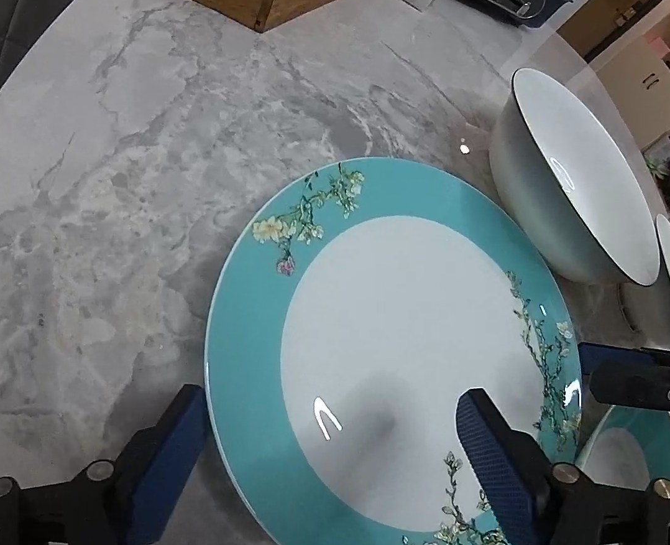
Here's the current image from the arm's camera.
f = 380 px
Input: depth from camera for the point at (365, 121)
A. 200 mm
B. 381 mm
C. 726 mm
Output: A
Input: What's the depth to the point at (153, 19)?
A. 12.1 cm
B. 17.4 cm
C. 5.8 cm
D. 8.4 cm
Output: B
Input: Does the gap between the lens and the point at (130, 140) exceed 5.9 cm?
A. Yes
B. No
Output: A
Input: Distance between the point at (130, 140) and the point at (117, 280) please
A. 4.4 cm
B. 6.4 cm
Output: B
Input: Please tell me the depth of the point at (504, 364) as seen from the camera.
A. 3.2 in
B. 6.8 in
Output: B
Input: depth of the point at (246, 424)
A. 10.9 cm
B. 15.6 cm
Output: A
